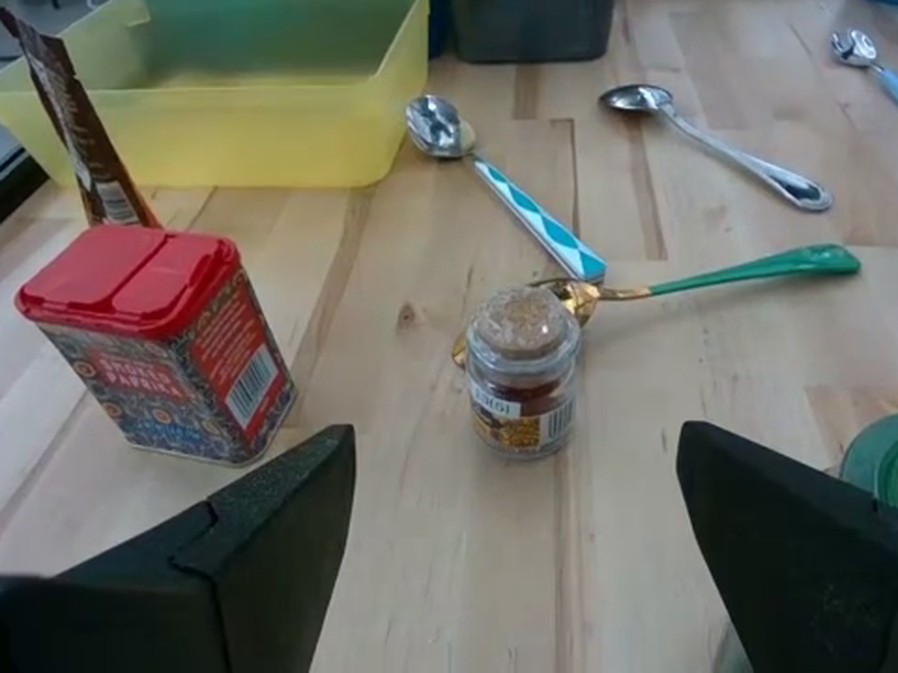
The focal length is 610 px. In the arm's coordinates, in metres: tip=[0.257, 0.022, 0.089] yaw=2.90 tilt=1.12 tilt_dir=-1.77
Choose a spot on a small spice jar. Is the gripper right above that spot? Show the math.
Small spice jar: pixel (522, 333)
Spot straight below the gripper: (526, 646)
Gap right in the image ≈ 0.004 m
Gap up in the image ≈ 0.078 m
Image right, in the arm's axes = (cos(yaw), sin(yaw)) = (cos(2.90), sin(2.90)) = (-0.971, 0.239)
Image up, in the arm's axes = (-sin(yaw), cos(yaw)) = (-0.239, -0.971)
Move = gap right · image right + gap up · image up = 0.004 · (-0.971, 0.239) + 0.078 · (-0.239, -0.971) = (-0.023, -0.075) m
Target = tip + move = (0.257, 0.022) + (-0.023, -0.075) = (0.234, -0.053) m
Distance to move = √((-0.023)² + (-0.075)²) = 0.078 m
Lined up (within 0.02 m)? 0.078 ≥ 0.02, so no
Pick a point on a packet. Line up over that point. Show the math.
Packet: pixel (115, 206)
Spot straight below the gripper: (526, 646)
Gap right in the image ≈ -0.190 m
Gap up in the image ≈ 0.194 m
Image right, in the arm's axes = (cos(yaw), sin(yaw)) = (cos(2.90), sin(2.90)) = (-0.971, 0.239)
Image up, in the arm's axes = (-sin(yaw), cos(yaw)) = (-0.239, -0.971)
Move = gap right · image right + gap up · image up = -0.190 · (-0.971, 0.239) + 0.194 · (-0.239, -0.971) = (0.138, -0.234) m
Target = tip + move = (0.257, 0.022) + (0.138, -0.234) = (0.395, -0.212) m
Distance to move = √(0.138² + (-0.234)²) = 0.272 m
Lined up before the move (within 0.02 m)? 0.272 ≥ 0.02, so no
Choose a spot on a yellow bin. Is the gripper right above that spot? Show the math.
Yellow bin: pixel (253, 92)
Spot straight below the gripper: (526, 646)
Gap right in the image ≈ -0.131 m
Gap up in the image ≈ 0.269 m
Image right, in the arm's axes = (cos(yaw), sin(yaw)) = (cos(2.90), sin(2.90)) = (-0.971, 0.239)
Image up, in the arm's axes = (-sin(yaw), cos(yaw)) = (-0.239, -0.971)
Move = gap right · image right + gap up · image up = -0.131 · (-0.971, 0.239) + 0.269 · (-0.239, -0.971) = (0.063, -0.293) m
Target = tip + move = (0.257, 0.022) + (0.063, -0.293) = (0.320, -0.271) m
Distance to move = √(0.063² + (-0.293)²) = 0.300 m
Lined up (within 0.02 m)? 0.300 ≥ 0.02, so no
